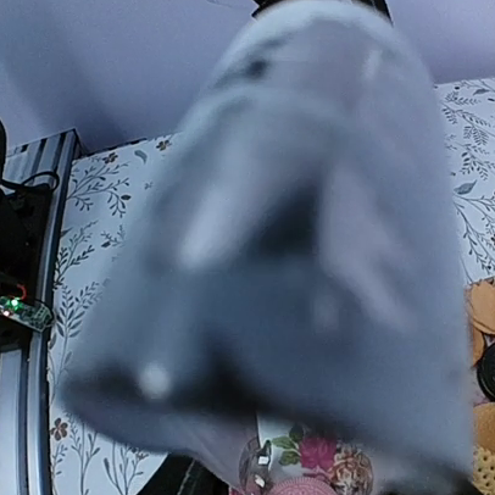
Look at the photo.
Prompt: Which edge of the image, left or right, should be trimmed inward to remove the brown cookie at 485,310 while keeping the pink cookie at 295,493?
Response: right

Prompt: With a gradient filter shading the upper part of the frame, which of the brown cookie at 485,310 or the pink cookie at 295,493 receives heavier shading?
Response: the brown cookie

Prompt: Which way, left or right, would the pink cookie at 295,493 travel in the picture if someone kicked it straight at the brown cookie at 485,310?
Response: right

